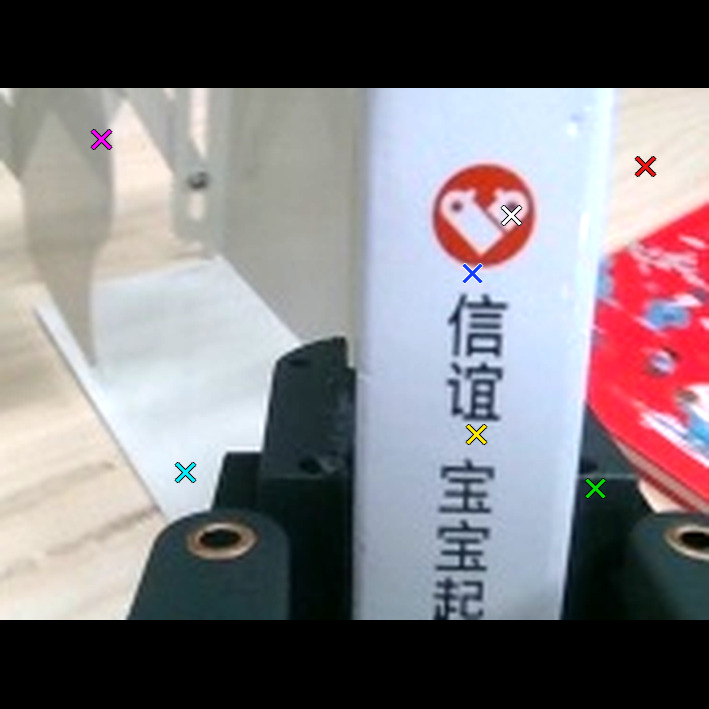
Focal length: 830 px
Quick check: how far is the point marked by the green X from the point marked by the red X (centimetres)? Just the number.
48.7
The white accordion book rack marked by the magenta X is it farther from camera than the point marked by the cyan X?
no
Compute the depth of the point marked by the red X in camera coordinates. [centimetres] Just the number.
52.1
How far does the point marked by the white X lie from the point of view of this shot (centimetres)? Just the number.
6.4
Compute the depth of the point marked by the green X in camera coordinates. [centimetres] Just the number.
7.9
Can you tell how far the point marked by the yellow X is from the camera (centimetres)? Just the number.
6.9
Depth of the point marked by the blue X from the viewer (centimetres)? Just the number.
6.5
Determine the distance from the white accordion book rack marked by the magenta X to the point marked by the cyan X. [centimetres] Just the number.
11.4
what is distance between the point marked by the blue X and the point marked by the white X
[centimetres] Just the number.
0.5
